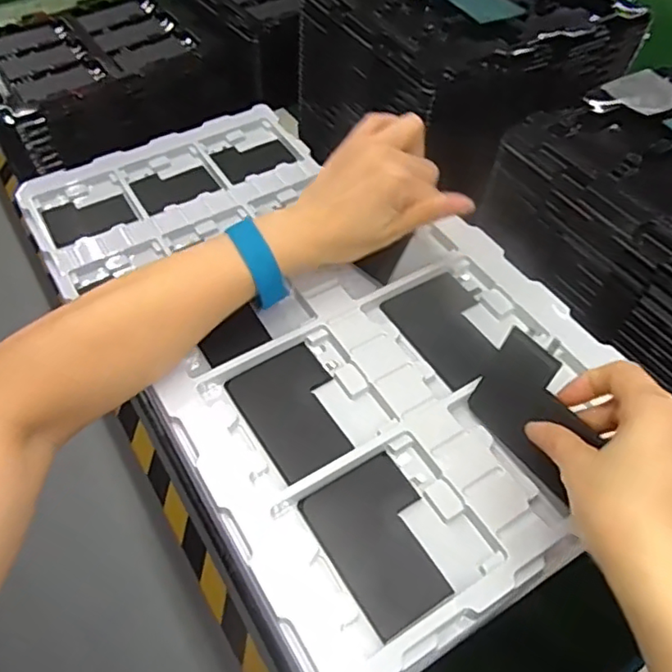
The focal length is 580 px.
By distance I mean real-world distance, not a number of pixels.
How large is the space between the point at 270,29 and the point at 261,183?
203mm

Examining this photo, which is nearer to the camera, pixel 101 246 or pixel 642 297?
pixel 642 297

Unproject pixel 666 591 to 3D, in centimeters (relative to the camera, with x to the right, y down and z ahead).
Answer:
(12.7, 9.9, 22.3)

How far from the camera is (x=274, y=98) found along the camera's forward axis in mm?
770

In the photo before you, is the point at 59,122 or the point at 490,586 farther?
the point at 59,122

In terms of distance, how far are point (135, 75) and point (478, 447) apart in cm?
60.3

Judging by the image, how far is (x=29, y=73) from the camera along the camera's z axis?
0.682 meters

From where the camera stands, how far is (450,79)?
49.6 centimetres

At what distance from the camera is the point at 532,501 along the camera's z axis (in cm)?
34.1

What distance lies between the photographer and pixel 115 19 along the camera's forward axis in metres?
0.769

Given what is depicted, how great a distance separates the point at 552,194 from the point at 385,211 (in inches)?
5.36

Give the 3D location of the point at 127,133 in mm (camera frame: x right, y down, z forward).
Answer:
(-246, -237, 692)

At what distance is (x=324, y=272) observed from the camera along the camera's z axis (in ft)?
1.440

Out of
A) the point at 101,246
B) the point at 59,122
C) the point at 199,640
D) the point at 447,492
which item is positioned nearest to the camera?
the point at 447,492

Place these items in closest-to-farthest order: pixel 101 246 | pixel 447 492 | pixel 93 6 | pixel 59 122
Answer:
pixel 447 492 < pixel 101 246 < pixel 59 122 < pixel 93 6

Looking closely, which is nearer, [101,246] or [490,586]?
[490,586]

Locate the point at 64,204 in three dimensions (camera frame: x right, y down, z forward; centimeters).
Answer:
(-30.2, -14.5, 64.8)

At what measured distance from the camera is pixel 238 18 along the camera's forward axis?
2.385 feet

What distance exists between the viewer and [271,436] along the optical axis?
38.9 centimetres

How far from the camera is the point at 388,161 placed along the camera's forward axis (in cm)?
39.6

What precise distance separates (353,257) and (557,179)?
16.1 cm

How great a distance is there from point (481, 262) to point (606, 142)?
13.1 cm

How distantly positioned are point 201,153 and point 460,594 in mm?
571
